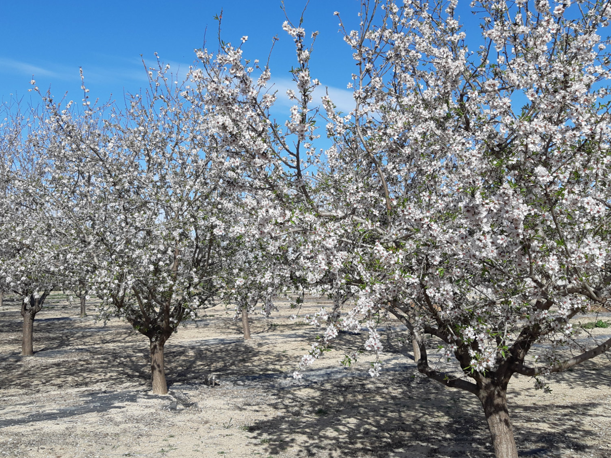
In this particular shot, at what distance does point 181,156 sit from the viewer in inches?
523

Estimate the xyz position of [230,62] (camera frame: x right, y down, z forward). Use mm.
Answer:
(-1176, -2600, 7628)

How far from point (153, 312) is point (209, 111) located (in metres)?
6.32

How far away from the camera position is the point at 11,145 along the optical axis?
21.4 m

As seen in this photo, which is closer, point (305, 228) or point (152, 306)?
point (305, 228)

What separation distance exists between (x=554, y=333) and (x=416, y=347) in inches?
384

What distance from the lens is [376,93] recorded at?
28.5 feet

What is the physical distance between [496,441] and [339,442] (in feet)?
11.8

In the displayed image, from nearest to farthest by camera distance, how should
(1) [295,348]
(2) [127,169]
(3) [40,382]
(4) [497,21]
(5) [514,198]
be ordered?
1. (5) [514,198]
2. (4) [497,21]
3. (2) [127,169]
4. (3) [40,382]
5. (1) [295,348]

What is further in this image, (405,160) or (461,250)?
(405,160)

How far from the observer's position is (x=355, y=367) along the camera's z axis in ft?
59.6

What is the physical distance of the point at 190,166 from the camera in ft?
43.0

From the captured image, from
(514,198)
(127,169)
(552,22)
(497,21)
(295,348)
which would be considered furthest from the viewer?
(295,348)

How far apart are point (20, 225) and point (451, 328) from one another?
41.9 feet

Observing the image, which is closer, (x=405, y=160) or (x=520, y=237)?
(x=520, y=237)

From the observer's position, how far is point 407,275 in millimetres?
6224

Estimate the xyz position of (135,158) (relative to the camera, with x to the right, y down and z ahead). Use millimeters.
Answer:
(-4594, -1911, 13217)

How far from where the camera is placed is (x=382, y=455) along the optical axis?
33.5ft

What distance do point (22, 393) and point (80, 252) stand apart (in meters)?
5.79

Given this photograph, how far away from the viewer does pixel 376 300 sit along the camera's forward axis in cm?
659

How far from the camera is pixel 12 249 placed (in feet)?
54.6

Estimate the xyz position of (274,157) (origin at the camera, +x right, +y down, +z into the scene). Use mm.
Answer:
(-470, -1085, 7495)

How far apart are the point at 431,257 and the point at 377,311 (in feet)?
3.53
